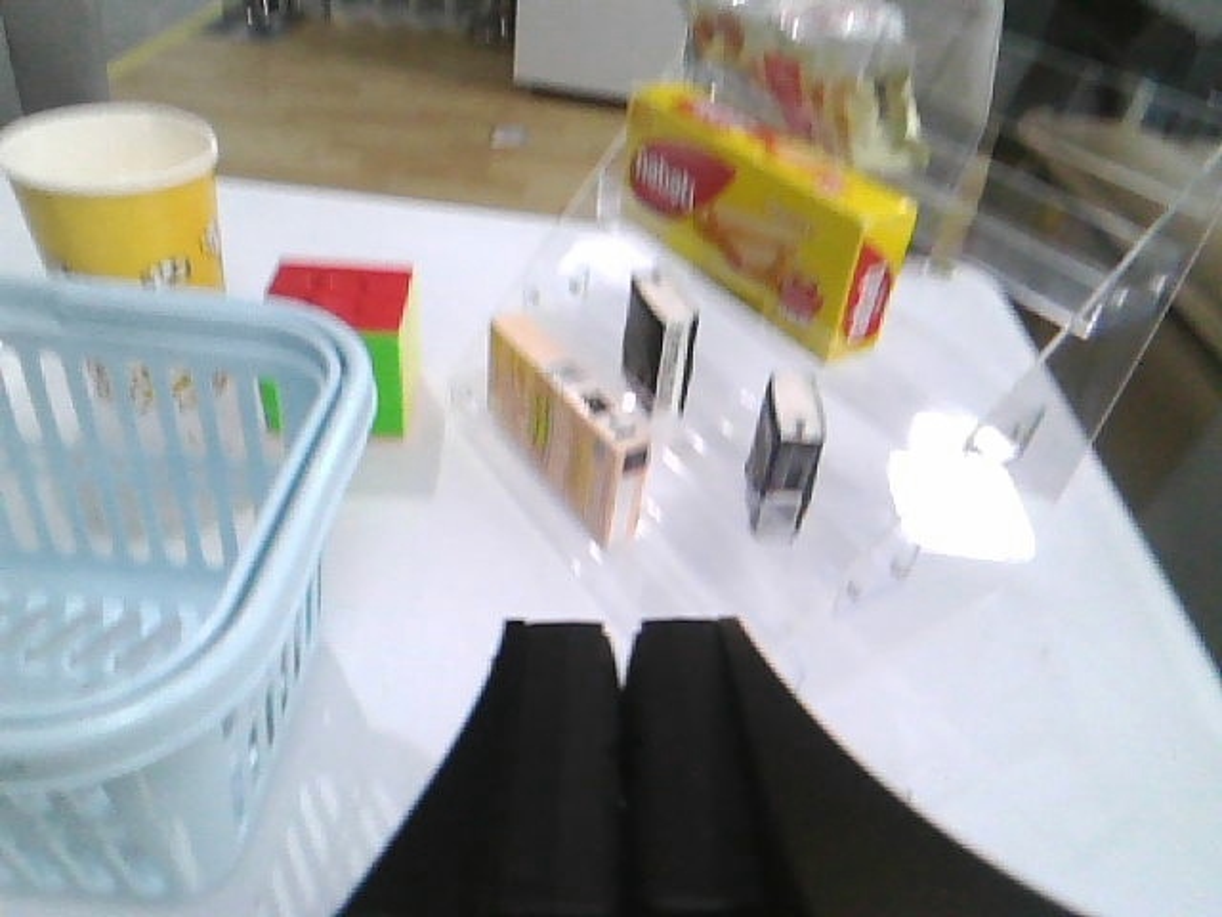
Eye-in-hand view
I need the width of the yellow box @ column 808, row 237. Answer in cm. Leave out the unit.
8.4
